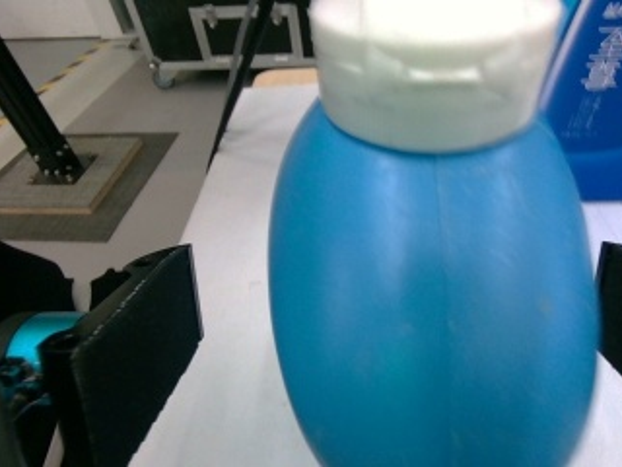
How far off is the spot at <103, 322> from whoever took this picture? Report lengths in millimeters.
The depth is 68 mm.

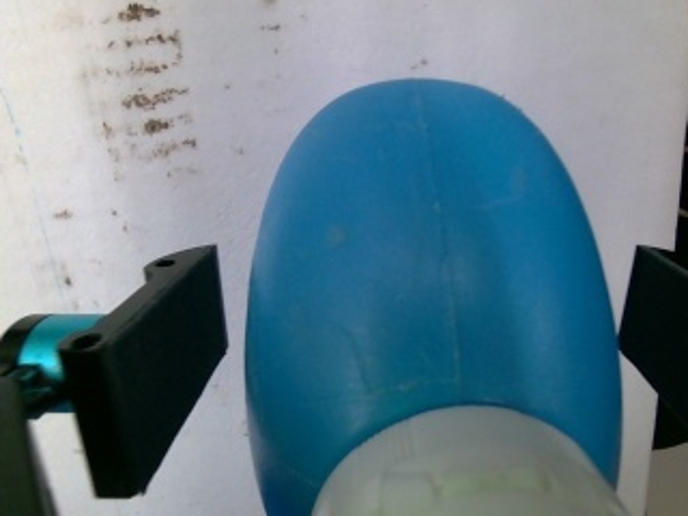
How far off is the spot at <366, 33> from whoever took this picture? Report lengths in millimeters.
The depth is 197 mm.

